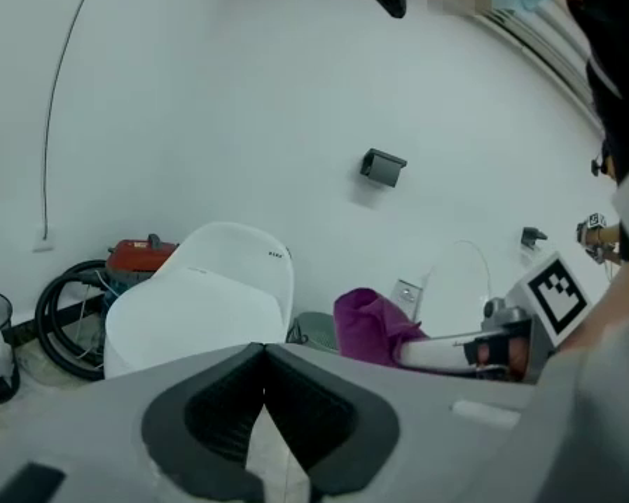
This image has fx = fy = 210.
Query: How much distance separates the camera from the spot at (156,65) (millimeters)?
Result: 568 millimeters
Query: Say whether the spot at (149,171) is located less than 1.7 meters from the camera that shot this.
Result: Yes
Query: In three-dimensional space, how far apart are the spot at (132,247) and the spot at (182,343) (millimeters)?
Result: 604 millimeters
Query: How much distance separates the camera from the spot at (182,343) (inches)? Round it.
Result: 12 inches
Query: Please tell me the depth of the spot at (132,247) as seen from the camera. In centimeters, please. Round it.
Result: 63 centimeters
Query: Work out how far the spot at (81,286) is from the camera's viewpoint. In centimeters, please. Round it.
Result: 55 centimeters
